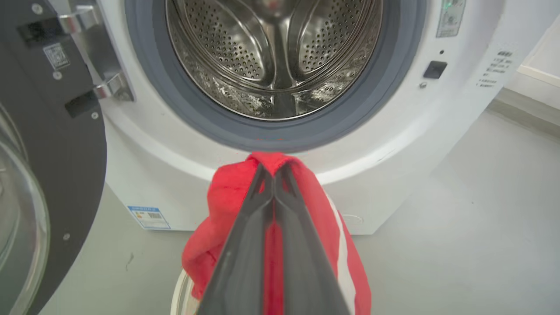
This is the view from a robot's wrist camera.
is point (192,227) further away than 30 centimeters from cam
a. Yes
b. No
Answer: a. Yes
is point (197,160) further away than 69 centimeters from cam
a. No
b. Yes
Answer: a. No
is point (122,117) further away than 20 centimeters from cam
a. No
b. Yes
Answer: b. Yes
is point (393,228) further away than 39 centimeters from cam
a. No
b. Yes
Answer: b. Yes
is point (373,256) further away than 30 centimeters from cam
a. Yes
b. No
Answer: a. Yes
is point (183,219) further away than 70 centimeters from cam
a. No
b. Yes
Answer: a. No
